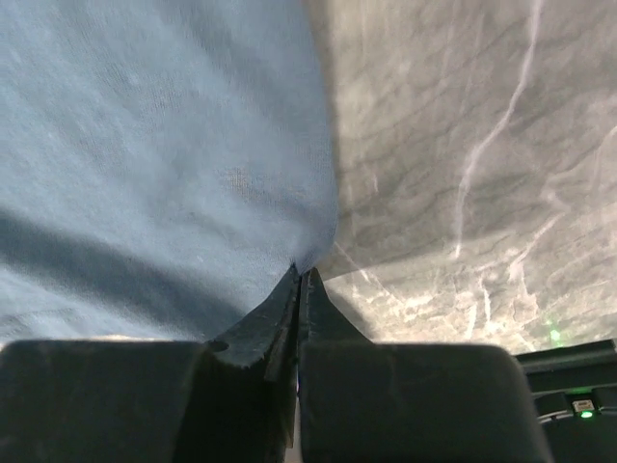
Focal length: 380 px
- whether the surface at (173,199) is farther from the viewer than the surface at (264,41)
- Yes
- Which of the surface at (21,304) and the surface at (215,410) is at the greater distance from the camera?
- The surface at (21,304)
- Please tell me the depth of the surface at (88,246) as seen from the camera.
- 15.4 cm
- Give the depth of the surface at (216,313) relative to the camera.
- 17.5 cm
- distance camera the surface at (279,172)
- 11.7 cm
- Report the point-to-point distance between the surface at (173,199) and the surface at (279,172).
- 4.1 cm
